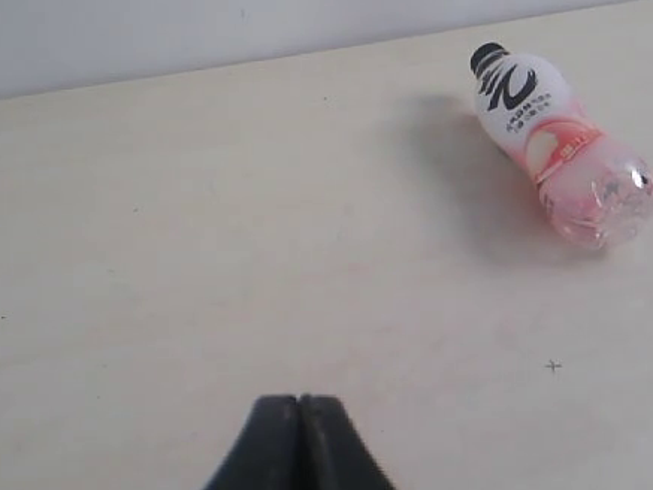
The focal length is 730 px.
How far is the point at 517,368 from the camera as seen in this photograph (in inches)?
17.02

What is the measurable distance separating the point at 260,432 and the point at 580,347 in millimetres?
382

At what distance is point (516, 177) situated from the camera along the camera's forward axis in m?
0.56

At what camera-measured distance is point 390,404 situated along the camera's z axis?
1.348ft

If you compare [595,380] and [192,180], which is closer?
[595,380]

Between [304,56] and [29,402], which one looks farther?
[304,56]

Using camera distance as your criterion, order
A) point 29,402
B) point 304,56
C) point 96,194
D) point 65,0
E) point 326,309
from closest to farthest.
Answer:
1. point 29,402
2. point 326,309
3. point 96,194
4. point 65,0
5. point 304,56

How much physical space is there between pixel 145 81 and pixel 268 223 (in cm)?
21.6

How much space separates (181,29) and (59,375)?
13.40 inches

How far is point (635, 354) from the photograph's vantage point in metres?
0.44

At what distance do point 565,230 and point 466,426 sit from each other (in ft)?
0.54

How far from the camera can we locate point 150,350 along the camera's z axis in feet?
1.41

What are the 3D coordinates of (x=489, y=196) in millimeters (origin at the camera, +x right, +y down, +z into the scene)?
(119, -35, 543)

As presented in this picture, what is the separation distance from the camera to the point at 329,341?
44.1 centimetres

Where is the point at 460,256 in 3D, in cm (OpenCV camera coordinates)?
(9.0, 0.8, 49.8)

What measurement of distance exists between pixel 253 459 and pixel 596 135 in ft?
1.49

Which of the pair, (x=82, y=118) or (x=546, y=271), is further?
(x=82, y=118)

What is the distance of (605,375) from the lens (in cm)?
43.1

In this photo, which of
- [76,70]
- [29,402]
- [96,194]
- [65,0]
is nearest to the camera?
[29,402]

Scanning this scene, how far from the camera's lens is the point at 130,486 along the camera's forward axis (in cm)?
36.9

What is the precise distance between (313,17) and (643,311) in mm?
381

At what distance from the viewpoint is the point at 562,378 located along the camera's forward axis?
1.405 ft

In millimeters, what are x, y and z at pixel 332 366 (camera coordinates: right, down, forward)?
(3, 71, 428)
